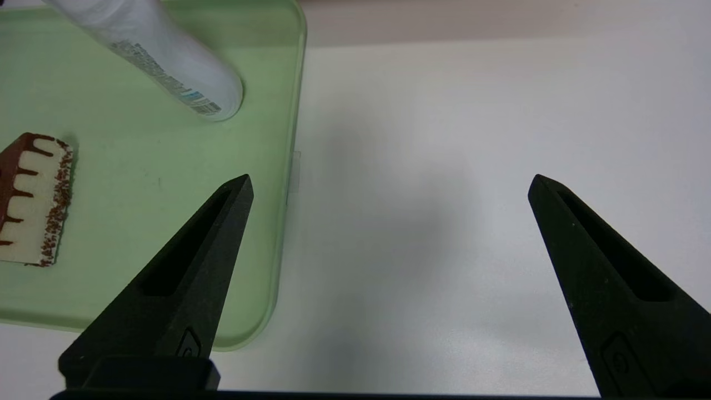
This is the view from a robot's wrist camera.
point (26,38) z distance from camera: 33.3 cm
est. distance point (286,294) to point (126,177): 16.2 cm
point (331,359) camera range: 23.0 cm
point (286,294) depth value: 24.4 cm
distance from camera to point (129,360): 5.7 cm
